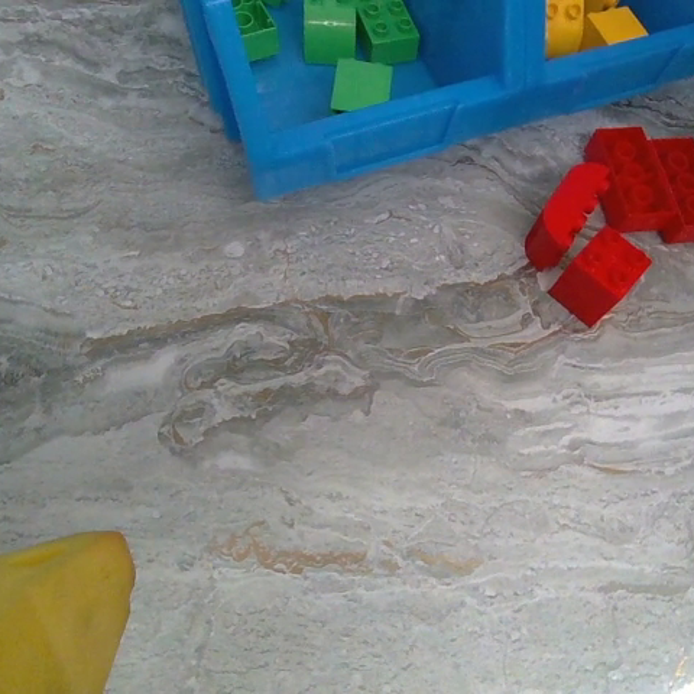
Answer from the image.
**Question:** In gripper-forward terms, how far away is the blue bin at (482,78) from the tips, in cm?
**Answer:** 26.7 centimeters in the pointing direction.

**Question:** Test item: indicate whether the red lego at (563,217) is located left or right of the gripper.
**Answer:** From what I can see, right.

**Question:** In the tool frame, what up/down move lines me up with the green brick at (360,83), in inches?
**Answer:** Move 2.7 inches up.

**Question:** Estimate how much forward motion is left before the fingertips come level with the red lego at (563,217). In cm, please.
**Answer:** Roughly 23.9 centimeters.

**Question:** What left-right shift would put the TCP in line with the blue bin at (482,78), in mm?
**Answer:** It comes to 37 millimeters to the right.

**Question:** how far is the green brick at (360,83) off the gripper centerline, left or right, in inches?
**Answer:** Close to 1.2 inches to the left.

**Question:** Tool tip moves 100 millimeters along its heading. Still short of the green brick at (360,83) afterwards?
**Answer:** yep

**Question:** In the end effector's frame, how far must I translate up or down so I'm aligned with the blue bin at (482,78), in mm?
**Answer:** You'd move 71 millimeters up.

